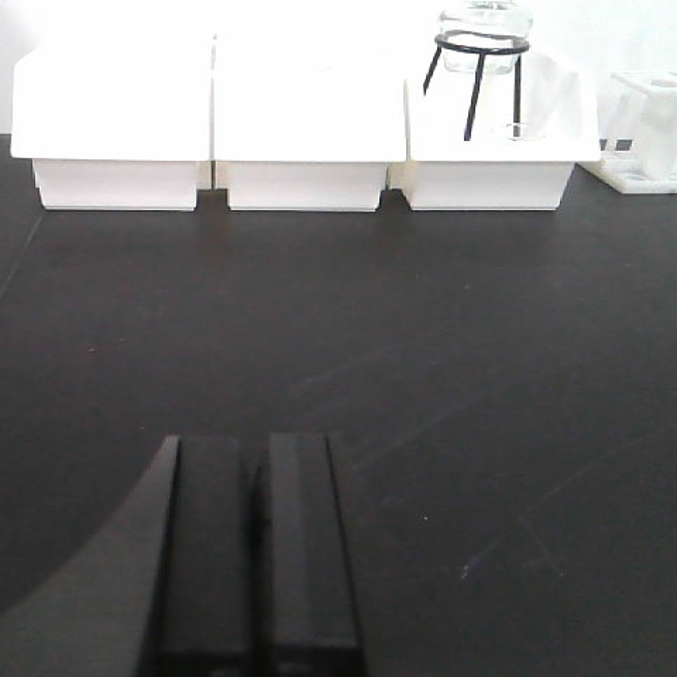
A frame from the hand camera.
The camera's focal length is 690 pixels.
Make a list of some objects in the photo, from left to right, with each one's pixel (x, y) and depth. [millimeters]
clear glass beaker: [466, 23], 582 mm
white plastic bin: [497, 169], 576 mm
black metal tripod stand: [521, 45], 579 mm

